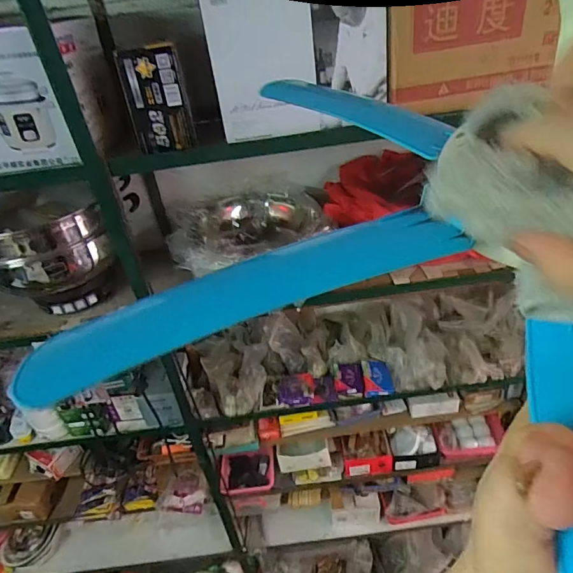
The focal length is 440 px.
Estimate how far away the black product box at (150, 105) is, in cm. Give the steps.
Edges: (143, 47), (169, 151)
Actual size ≈ 22.1 cm
Size in the image = √((169 - 143)² + (151 - 47)²) = 107 px
Distance from the camera = focal length × actual size / size in the image = 440 × 22.1 / 107 = 90.9 cm
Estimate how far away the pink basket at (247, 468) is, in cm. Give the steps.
Edges: (219, 472), (275, 472)
Actual size ≈ 19.0 cm
Size in the image = 275 - 219 = 56 px
Distance from the camera = focal length × actual size / size in the image = 440 × 19.0 / 56 = 149.3 cm
